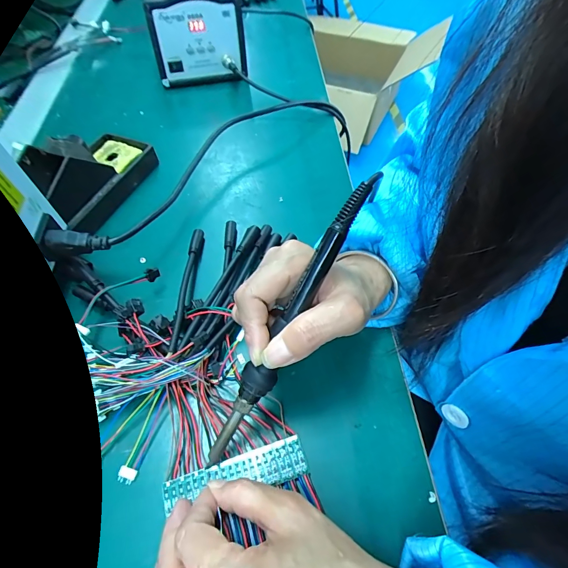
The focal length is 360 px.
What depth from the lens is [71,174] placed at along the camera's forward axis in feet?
1.120

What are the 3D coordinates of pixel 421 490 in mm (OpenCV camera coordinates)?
(92, 139, 239)

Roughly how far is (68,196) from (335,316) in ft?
0.963

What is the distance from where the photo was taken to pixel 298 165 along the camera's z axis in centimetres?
45.3

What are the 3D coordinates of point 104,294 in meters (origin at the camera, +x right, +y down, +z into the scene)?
(-0.154, 0.009, 0.305)

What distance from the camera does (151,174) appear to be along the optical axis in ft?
1.396

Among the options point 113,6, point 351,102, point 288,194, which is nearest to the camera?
point 288,194

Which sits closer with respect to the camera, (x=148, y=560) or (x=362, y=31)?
(x=148, y=560)

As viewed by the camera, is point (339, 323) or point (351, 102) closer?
point (339, 323)

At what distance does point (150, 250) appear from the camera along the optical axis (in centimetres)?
36.0

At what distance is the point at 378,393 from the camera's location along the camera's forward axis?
276mm

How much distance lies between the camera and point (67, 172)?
1.106 ft

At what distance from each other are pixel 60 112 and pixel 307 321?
20.17 inches

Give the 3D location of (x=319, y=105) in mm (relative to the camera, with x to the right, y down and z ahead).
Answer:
(49, -245, 488)

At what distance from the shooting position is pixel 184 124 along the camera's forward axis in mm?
506

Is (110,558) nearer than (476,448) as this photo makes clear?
Yes

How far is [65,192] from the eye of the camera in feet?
1.116

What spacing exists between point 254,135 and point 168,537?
43.6cm

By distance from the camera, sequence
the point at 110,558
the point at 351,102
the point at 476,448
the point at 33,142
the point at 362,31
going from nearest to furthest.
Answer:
the point at 110,558, the point at 476,448, the point at 33,142, the point at 351,102, the point at 362,31

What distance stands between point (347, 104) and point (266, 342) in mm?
1530

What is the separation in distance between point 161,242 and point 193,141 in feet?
0.606

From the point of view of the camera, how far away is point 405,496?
237 mm

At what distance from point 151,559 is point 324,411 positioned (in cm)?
14.3
